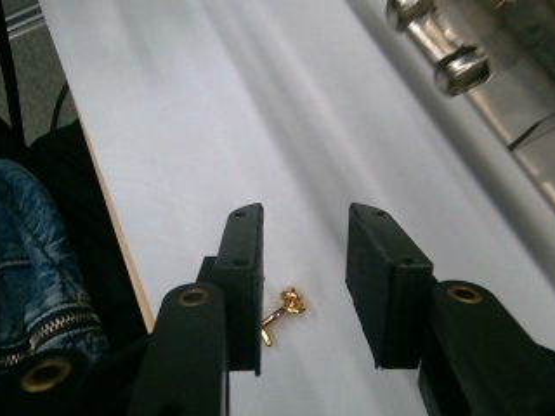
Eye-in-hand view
The front-to-back separation from the surface at (x=404, y=361) back to the surface at (x=219, y=175) is 0.114 m.
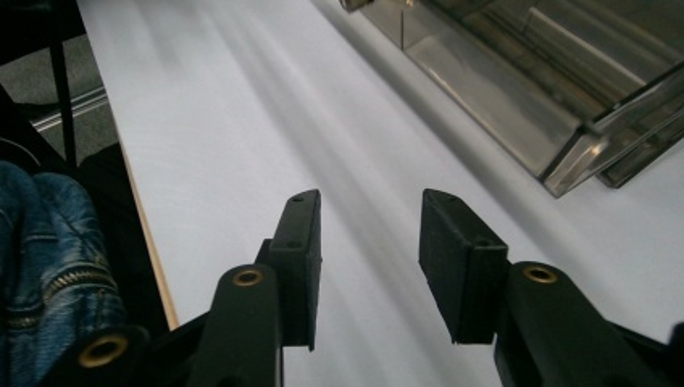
The front-to-back separation from the surface at (x=483, y=186) back to the surface at (x=150, y=62) is 0.070 m.
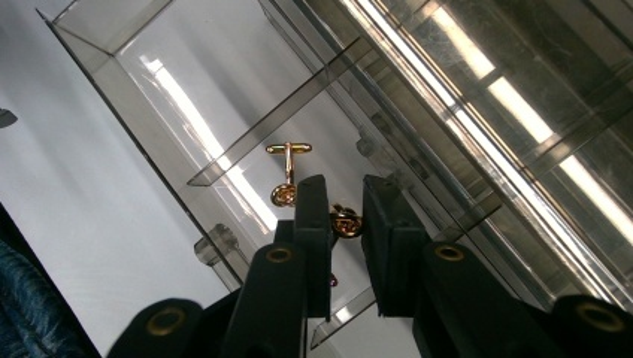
The front-to-back separation from the surface at (x=169, y=215) back to the surface at (x=55, y=339) is 0.036 m.
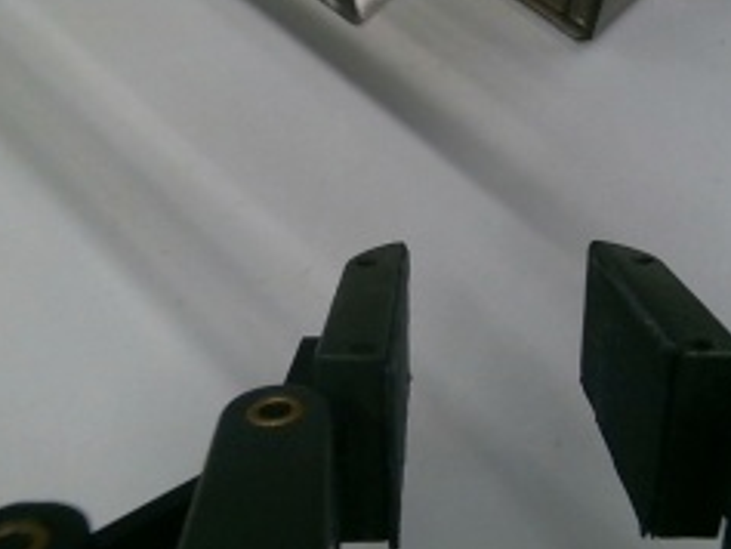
The front-to-back separation from the surface at (x=362, y=402) back to the surface at (x=513, y=365) is 0.075 m.
